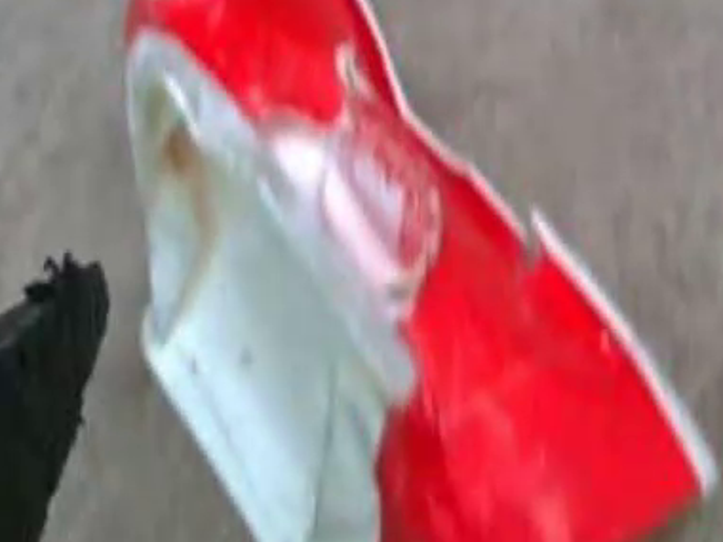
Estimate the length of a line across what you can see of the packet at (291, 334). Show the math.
Real span ≈ 8.6 cm
Edge pixels: (179, 413), (495, 192)
Apparent span = sqrt((495 - 179)^2 + (413 - 192)^2) = 386 px
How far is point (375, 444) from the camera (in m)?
0.177
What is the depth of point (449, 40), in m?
0.266
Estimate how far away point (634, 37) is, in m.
0.267
